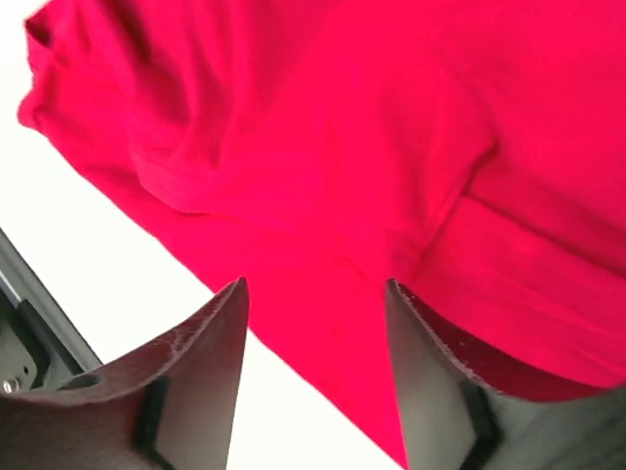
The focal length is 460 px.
the cloth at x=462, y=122 observed depth: 0.168 meters
the cloth horizontal side vs hand: right
